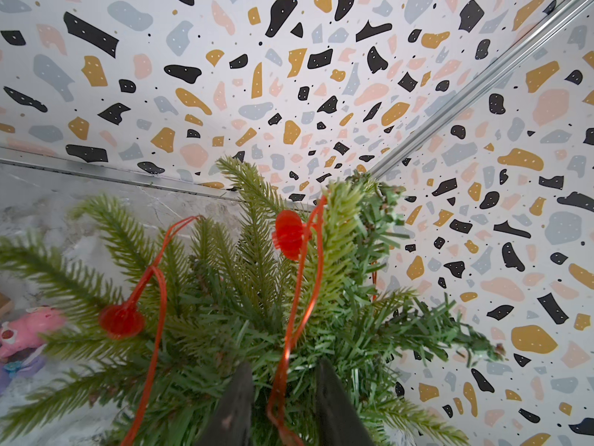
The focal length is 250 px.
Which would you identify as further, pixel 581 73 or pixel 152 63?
pixel 581 73

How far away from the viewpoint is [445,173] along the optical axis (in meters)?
0.65

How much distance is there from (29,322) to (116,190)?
0.23 metres

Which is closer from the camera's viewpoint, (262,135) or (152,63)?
(152,63)

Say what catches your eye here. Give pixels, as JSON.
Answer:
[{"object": "lights", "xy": [297, 300]}]

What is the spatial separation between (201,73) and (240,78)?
6.0 centimetres

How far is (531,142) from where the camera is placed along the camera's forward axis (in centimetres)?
53.7

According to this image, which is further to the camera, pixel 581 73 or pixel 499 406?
pixel 499 406

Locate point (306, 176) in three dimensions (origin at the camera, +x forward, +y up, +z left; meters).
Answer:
(0.692, 0.116, -0.025)

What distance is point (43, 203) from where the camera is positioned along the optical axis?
35.2cm

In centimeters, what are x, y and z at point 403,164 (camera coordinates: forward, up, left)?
(72.7, 15.4, -30.0)

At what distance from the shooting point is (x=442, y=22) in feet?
1.49

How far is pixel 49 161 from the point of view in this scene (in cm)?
39.3

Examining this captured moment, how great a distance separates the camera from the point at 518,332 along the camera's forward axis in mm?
534

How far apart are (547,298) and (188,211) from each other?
732 mm

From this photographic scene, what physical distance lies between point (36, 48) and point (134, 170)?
0.21m

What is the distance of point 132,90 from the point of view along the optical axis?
0.37m

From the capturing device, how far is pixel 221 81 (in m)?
0.41
